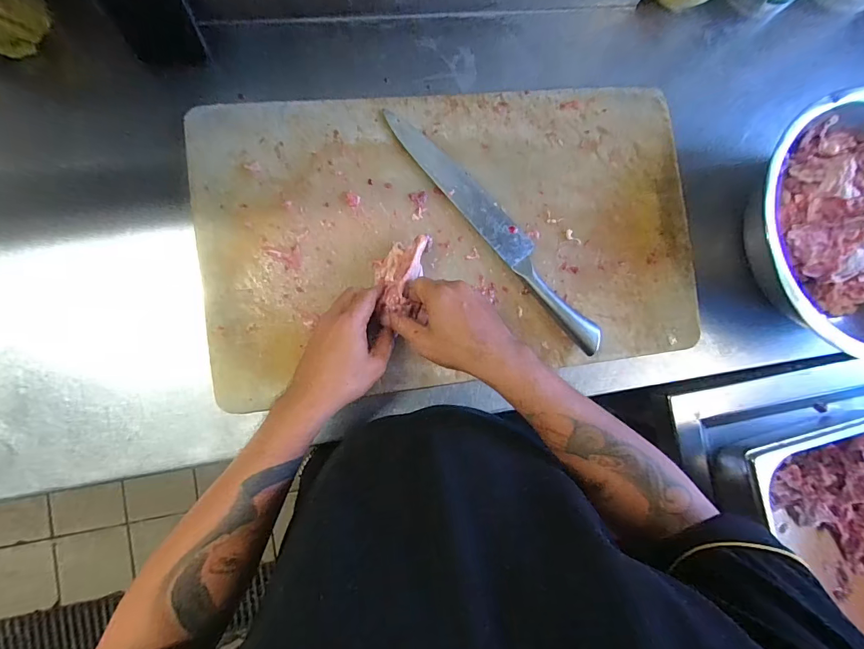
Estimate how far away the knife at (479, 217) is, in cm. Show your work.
Edge pixels: (389, 110), (599, 346)
True size across the view ≈ 37.8 cm
Apparent size = √((599 - 389)² + (346 - 110)²) = 316 px
Focal length ≈ 410 px
Depth = focal length × true size / apparent size = 410 × 37.8 / 316 = 49.0 cm
